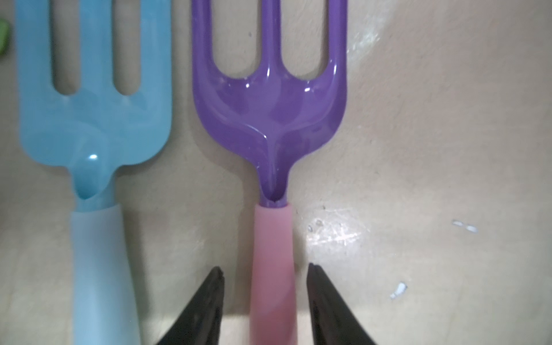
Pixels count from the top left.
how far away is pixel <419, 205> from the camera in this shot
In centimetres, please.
Pixel <419, 205> sits about 10.3 cm away.
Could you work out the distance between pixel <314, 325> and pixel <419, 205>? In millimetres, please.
Roughly 78 mm in a straight line.
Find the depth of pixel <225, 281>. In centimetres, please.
Estimated at 10.2 cm.
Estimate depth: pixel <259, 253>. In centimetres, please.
The camera is 8.6 cm from pixel <259, 253>.
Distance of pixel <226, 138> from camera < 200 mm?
yep
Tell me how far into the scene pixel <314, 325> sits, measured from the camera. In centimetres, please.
I'd say 8.6 cm.
